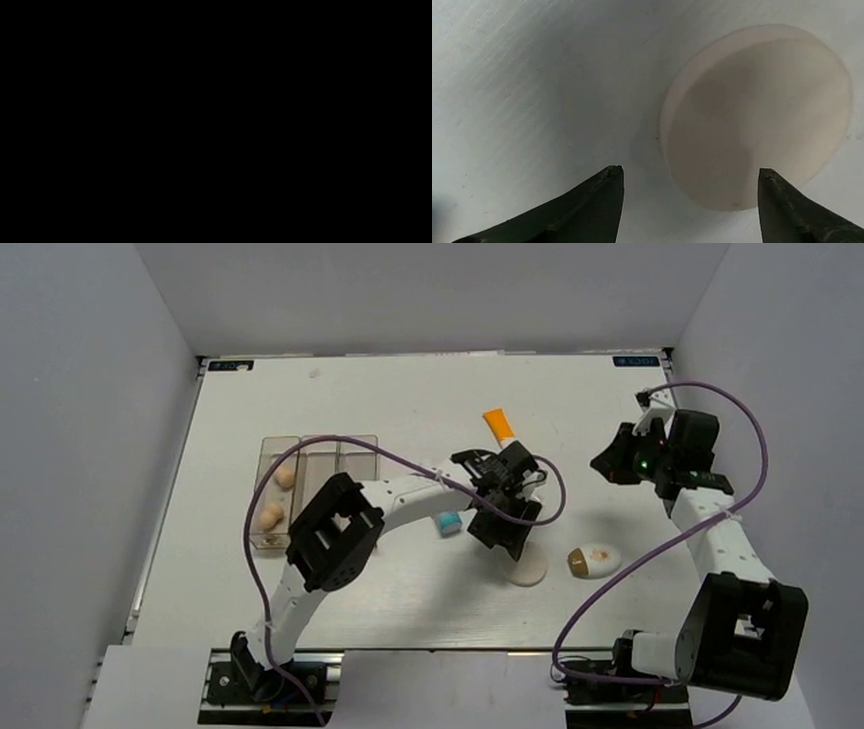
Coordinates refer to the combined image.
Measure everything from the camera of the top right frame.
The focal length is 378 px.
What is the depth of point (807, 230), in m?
0.084
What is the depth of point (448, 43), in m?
0.116
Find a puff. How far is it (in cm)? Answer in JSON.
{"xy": [757, 116], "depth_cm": 17.0}
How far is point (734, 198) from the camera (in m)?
0.194
